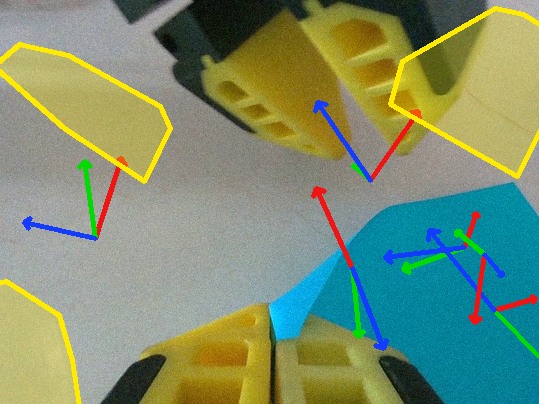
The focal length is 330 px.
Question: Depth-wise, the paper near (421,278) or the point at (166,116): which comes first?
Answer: The paper near (421,278).

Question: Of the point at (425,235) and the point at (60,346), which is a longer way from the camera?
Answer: The point at (425,235).

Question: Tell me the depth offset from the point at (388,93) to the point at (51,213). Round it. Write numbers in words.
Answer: Nine centimetres.

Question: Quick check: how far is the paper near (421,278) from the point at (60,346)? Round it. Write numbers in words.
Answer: Seventeen centimetres.

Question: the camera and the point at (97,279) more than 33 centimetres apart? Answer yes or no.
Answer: No.

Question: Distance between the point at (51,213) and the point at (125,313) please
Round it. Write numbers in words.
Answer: Seven centimetres.

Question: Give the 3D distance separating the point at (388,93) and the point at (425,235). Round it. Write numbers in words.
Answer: Eleven centimetres.

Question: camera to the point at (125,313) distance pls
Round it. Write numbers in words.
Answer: Fifteen centimetres.

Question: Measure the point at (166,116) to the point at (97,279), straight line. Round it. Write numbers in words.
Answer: Eleven centimetres.

